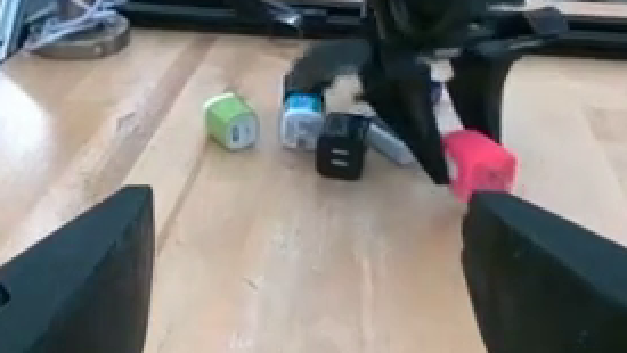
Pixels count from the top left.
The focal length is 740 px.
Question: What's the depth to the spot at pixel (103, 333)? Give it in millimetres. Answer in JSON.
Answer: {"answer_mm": 81}

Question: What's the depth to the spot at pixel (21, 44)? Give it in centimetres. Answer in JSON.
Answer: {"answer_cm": 68.8}

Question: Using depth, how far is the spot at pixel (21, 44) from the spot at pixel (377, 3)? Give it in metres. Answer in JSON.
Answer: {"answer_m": 0.405}

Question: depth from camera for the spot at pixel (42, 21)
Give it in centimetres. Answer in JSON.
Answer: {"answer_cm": 69.5}

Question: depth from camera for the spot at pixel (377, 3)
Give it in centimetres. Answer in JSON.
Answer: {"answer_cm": 44.7}

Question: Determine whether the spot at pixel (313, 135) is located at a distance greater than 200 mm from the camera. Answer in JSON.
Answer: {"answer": true}

